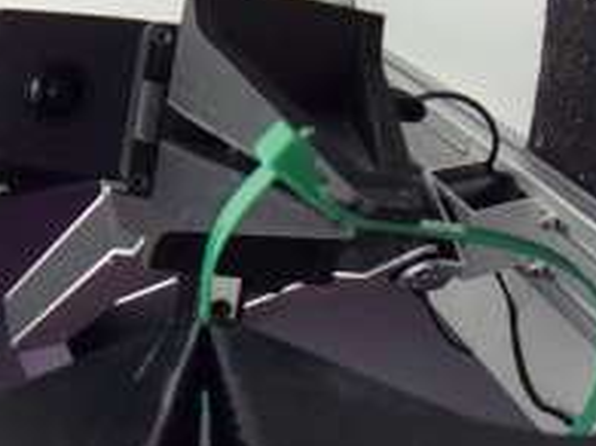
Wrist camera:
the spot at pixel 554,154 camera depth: 0.484 metres
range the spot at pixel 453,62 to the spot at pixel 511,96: 0.089 metres
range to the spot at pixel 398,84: 0.652 metres
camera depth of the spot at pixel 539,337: 0.558 metres
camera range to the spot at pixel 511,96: 0.533 metres
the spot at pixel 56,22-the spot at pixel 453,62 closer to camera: the spot at pixel 56,22
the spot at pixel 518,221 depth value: 0.473 metres
